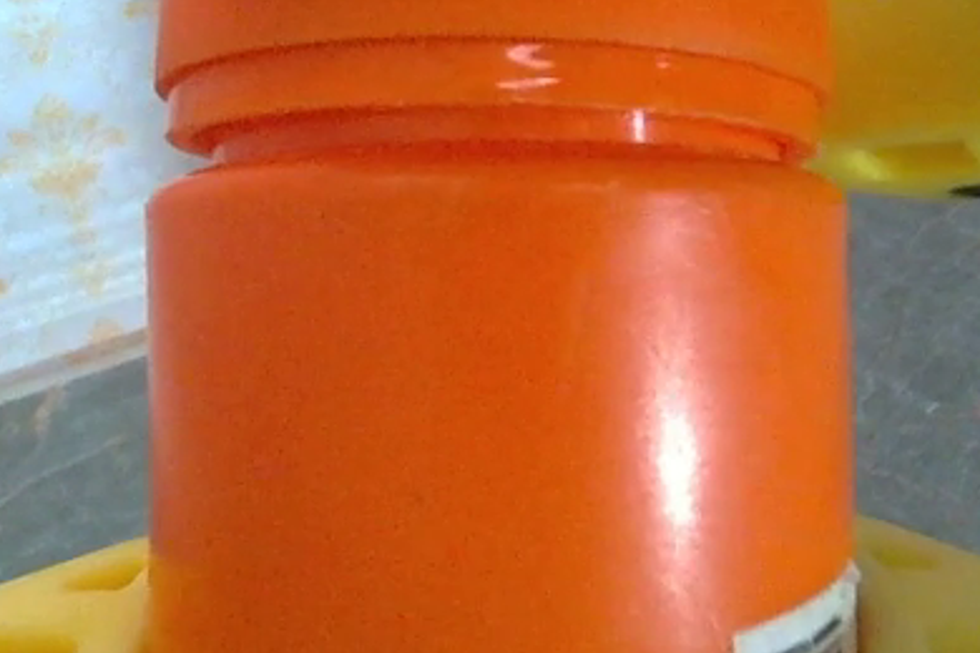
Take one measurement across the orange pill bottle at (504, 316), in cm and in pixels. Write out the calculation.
Physical size ~ 4.6 cm
Endpoints: (152, 316), (848, 316)
Apparent size = 848 - 152 = 696 px
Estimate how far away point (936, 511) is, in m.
0.387
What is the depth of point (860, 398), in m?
0.450
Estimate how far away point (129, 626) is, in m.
0.070
